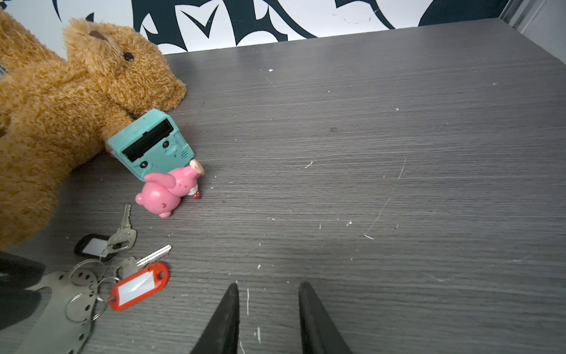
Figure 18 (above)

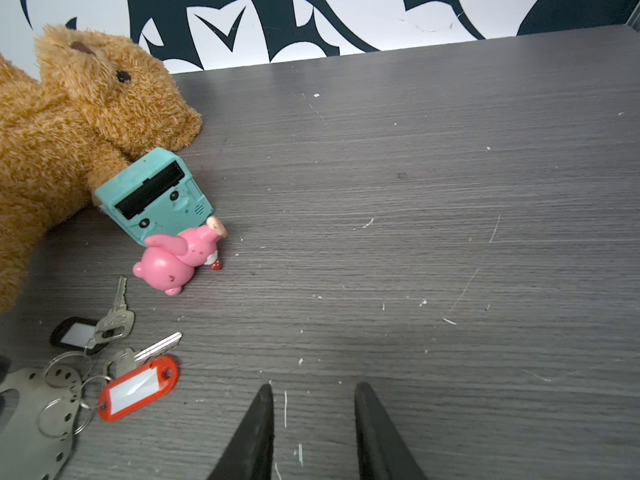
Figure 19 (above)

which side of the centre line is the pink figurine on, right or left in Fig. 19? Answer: left
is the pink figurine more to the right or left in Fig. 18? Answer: left
